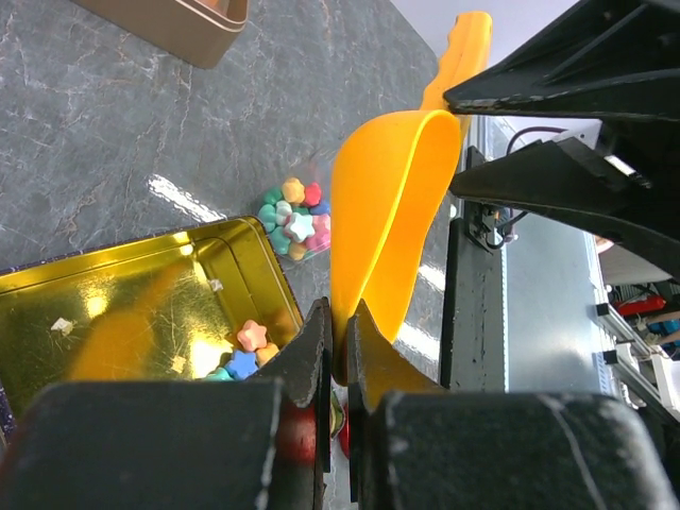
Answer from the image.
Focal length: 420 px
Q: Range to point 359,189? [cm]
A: 14.0 centimeters
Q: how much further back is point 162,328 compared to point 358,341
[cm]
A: 17.7 centimeters
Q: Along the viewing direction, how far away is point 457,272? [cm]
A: 56.8 centimeters
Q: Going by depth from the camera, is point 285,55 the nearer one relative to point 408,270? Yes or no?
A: no
